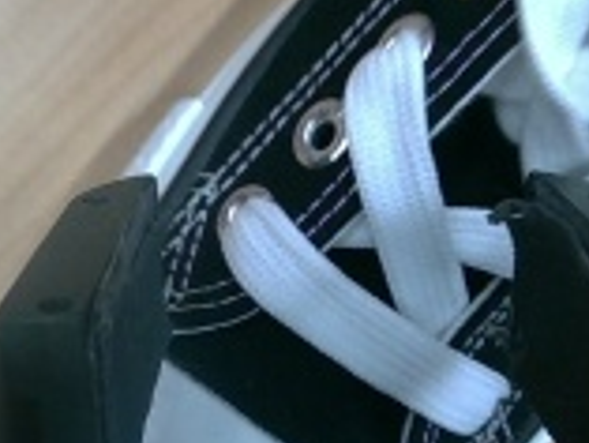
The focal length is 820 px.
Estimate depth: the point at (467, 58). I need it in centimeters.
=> 13.5
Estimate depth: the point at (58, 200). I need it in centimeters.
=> 15.7
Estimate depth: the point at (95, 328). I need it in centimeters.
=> 7.8
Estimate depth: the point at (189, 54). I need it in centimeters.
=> 15.9
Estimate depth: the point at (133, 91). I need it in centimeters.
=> 15.8
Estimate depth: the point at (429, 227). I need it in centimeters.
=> 12.9
